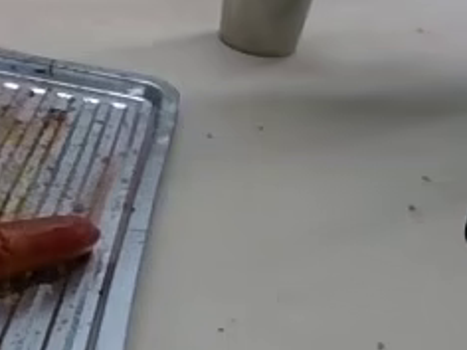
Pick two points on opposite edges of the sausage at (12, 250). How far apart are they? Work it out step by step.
True size ≈ 1.6 cm
Edges: (5, 224), (19, 276)
Apparent size = √((19 − 5)² + (276 − 224)²) = 54 px
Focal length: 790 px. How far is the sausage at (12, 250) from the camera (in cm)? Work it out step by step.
Distance = focal length × true size / apparent size = 790 × 1.6 / 54 = 23.4 cm
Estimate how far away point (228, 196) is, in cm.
31.5
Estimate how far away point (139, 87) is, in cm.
36.8
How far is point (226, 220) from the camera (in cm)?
30.0
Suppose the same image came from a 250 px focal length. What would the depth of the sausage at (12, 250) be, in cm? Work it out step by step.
Distance = focal length × true size / apparent size = 250 × 1.6 / 54 = 7.4 cm
